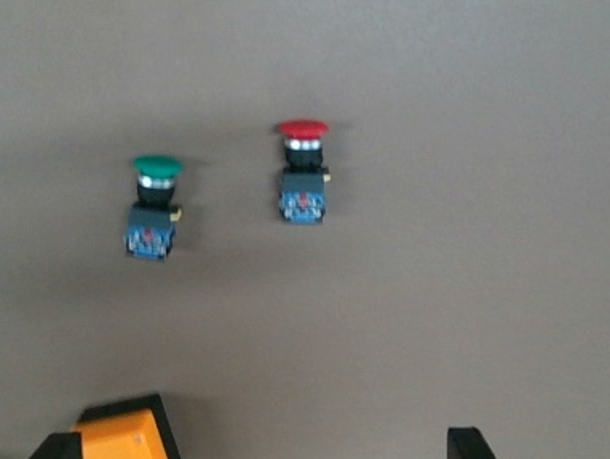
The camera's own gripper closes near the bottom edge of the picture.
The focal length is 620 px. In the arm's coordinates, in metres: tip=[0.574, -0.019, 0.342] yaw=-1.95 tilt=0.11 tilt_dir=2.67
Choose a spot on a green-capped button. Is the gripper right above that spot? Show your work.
Green-capped button: at (155, 165)
Where the gripper would land: (292, 197)
Error right in the image ~ -0.105 m
Error up in the image ~ 0.027 m
Image right, in the arm's axes = (cos(yaw), sin(yaw)) = (cos(-1.95), sin(-1.95)) = (-0.370, -0.929)
Image up, in the arm's axes = (-sin(yaw), cos(yaw)) = (0.929, -0.370)
Move = error right * image right + error up * image up = -0.105 * (-0.370, -0.929) + 0.027 * (0.929, -0.370) = (0.064, 0.088) m
Target = tip + move = (0.574, -0.019) + (0.064, 0.088) = (0.638, 0.069) m
Length of the move = sqrt(0.064**2 + 0.088**2) = 0.109 m
Lined up (within 0.02 m)? 0.109 >= 0.02, so no
